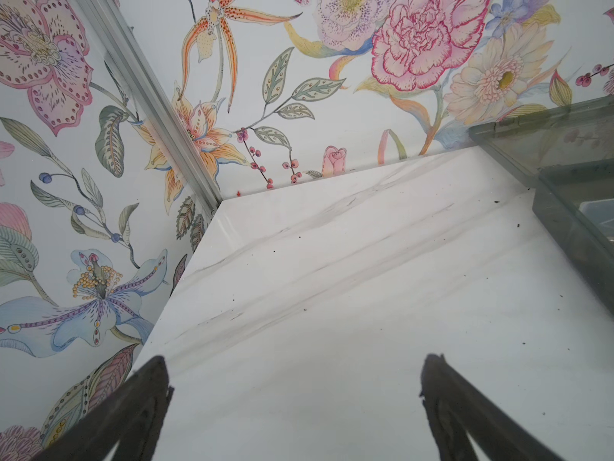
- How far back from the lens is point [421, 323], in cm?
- 24.8 cm
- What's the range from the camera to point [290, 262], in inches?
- 13.8 in
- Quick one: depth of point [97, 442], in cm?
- 6.1 cm
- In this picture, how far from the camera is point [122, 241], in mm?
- 374 mm
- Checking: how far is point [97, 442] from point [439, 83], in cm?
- 51.2 cm
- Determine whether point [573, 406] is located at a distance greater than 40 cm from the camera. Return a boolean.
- false
